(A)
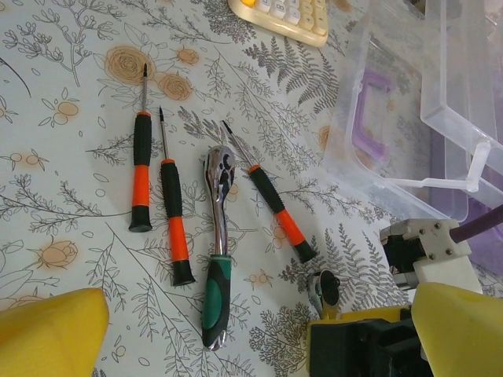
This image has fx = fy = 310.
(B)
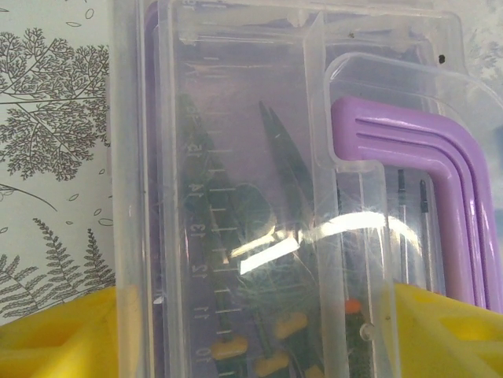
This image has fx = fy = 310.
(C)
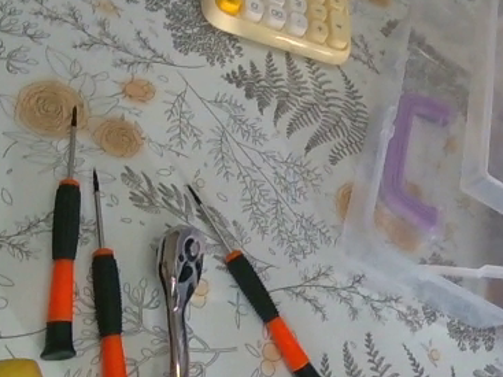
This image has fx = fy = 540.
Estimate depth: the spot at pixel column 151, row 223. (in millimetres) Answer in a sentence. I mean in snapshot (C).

Its depth is about 321 mm.

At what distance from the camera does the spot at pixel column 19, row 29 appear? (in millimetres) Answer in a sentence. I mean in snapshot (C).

It's about 340 mm away.

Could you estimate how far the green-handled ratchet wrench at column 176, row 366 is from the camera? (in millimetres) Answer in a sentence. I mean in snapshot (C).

It's 278 mm away.

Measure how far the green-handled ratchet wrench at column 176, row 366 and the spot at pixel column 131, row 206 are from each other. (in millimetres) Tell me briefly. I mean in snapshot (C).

97 mm or so.

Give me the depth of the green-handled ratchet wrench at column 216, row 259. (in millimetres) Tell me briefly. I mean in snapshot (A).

Approximately 221 mm.

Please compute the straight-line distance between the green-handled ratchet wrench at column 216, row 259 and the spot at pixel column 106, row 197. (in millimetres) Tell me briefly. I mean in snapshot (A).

Roughly 91 mm in a straight line.

